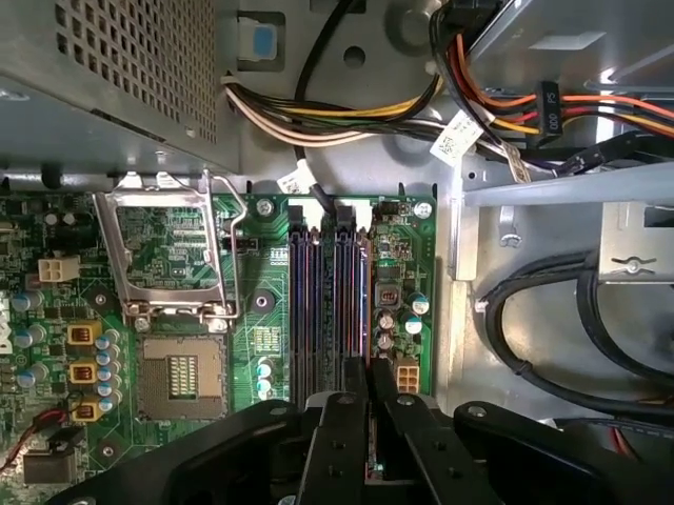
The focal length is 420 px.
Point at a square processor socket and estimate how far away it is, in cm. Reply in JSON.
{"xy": [181, 384], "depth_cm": 19.8}
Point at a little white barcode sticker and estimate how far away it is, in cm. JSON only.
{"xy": [461, 132], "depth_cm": 16.4}
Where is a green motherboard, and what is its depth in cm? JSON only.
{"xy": [340, 289], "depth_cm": 18.9}
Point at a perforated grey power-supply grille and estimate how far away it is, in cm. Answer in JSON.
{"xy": [151, 47], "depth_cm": 9.9}
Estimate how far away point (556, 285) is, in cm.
21.3
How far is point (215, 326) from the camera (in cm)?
19.4
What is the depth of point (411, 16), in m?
0.192
